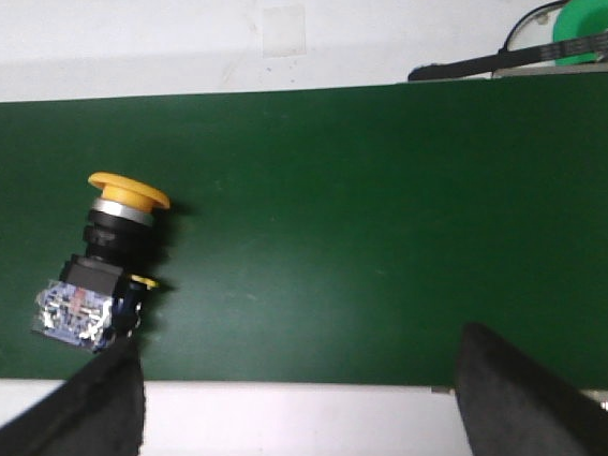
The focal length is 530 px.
From the viewpoint of this shot, is the point at (531, 59) under 100 mm away? Answer: no
Compute the depth of the point at (54, 126) in camera coordinates. [mm] Answer: 286 mm
The point at (241, 216) is how far from the camera (mm)? Answer: 264 mm
Of the two, the point at (144, 46) and the point at (58, 342), which is closest to the camera? Answer: the point at (58, 342)
What depth would a depth sensor at the camera report for the point at (591, 1) (mm)? Answer: 320 mm
the depth at the point at (166, 284) (mm)? Answer: 258 mm
Length of the straight line joining the point at (241, 216) and the point at (531, 59) (mm)? Answer: 173 mm
